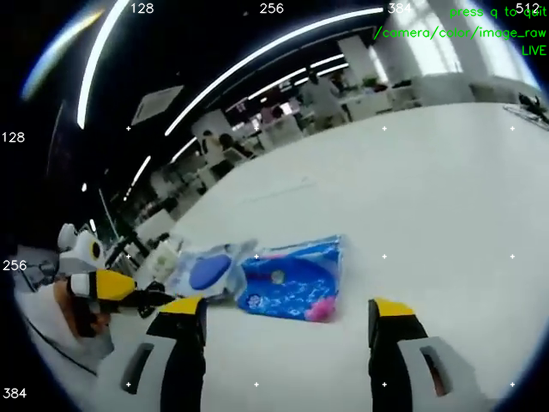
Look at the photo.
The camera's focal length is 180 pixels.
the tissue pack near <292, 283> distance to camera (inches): 7.8
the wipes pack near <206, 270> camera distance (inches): 11.5
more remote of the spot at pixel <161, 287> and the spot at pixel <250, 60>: spot at pixel <250, 60>
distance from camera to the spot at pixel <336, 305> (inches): 6.2
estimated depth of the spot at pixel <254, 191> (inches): 22.2
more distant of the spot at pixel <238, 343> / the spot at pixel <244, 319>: spot at pixel <244, 319>
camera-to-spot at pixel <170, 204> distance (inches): 176.1
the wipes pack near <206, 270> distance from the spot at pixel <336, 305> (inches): 9.2
